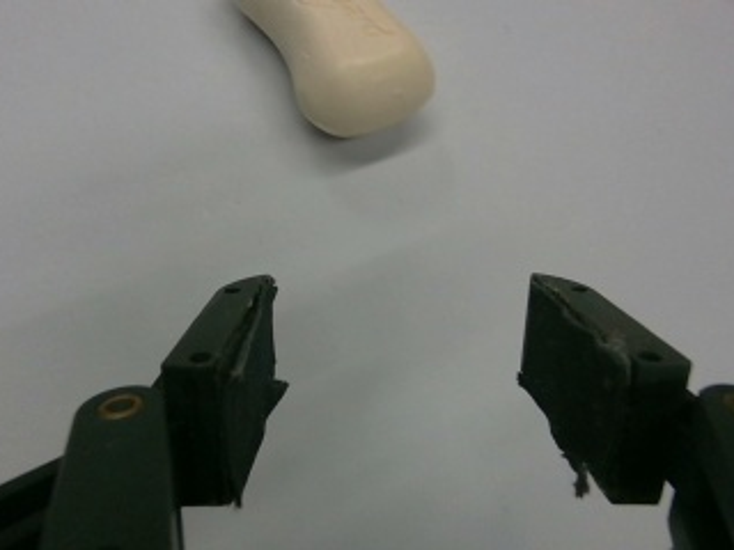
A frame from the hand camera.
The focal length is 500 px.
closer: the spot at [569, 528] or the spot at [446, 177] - The spot at [569, 528].
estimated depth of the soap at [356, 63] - 0.159 meters.
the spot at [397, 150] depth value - 0.187 meters.
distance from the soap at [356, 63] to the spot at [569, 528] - 0.159 meters.
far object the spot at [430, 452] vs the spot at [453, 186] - The spot at [453, 186].
